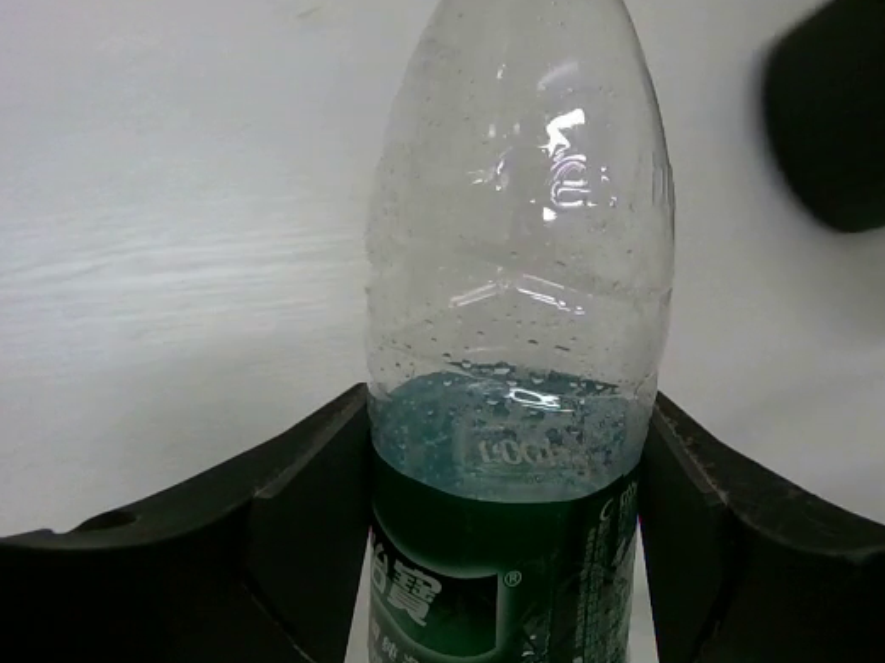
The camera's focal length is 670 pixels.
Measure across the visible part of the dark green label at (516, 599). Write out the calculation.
Real size ≈ 5.1 cm
Endpoints: (373, 592), (629, 606)
Size in the image = √((629 - 373)² + (606 - 592)²) = 256 px
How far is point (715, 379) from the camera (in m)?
0.47
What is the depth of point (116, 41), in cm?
31.1
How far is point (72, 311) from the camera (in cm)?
28.9
